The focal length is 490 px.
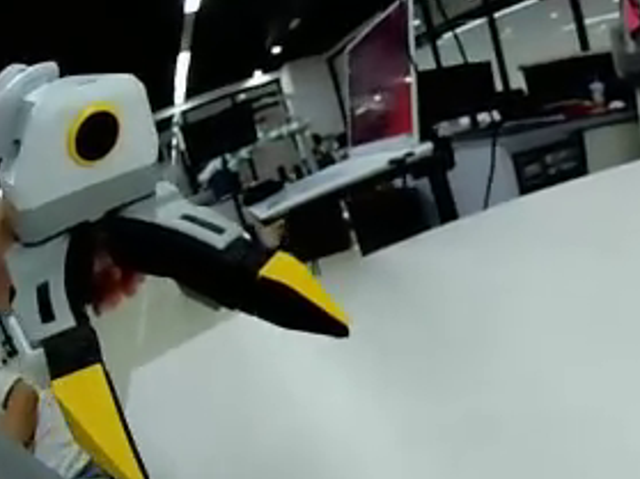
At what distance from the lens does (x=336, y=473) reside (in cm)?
24.4

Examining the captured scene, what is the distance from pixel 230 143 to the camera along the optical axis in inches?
127.56

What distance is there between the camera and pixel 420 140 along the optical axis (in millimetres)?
647

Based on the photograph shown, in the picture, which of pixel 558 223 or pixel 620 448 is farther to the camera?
pixel 558 223

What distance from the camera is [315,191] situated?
2.116ft

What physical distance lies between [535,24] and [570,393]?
3760 millimetres

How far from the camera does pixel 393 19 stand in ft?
2.230

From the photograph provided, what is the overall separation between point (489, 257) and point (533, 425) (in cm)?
29.8

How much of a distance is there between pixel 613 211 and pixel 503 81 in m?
3.558

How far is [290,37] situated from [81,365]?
16.014ft

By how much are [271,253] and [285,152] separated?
393.6 centimetres

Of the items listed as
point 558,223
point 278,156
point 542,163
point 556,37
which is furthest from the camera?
point 278,156

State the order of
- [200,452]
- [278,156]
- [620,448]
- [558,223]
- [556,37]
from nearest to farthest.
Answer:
[620,448]
[200,452]
[558,223]
[556,37]
[278,156]

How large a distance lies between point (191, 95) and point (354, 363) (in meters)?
5.007

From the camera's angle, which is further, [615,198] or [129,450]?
[615,198]

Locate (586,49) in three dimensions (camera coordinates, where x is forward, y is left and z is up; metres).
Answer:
(2.869, -1.699, 1.434)

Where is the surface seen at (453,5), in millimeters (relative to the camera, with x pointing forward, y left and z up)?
(4009, -1023, 2191)

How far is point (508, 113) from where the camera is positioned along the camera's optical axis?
7.695ft

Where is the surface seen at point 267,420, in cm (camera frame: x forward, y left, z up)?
(32.7, 4.2, -12.4)

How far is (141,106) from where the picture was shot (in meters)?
0.219

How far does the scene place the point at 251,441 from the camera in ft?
1.008

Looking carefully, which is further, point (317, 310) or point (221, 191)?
point (221, 191)

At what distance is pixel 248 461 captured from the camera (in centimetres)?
28.5
